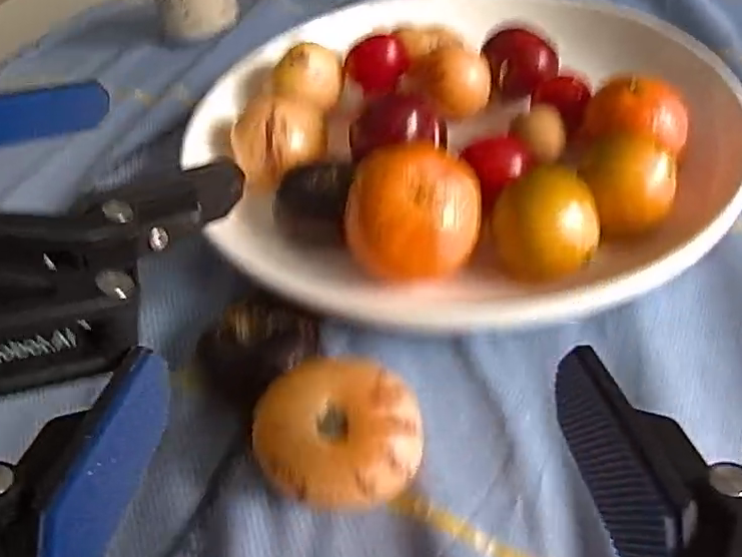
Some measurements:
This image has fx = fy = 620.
If the robot picked up the white plate at pixel (600, 37), which horizontal direction would it need to carry it to reach the orange at pixel (411, 200)?
Options: right | left
left
The orange at pixel (411, 200) is the goal: which vertical direction on screen gets the white plate at pixel (600, 37) there?
Options: up | down
down
To be at the orange at pixel (411, 200), must the white plate at pixel (600, 37) go farther from the camera or closer to it?
Options: farther | closer
closer
Quick check: is the orange at pixel (411, 200) less than 2 centimeters wide?
Options: Yes | No
No
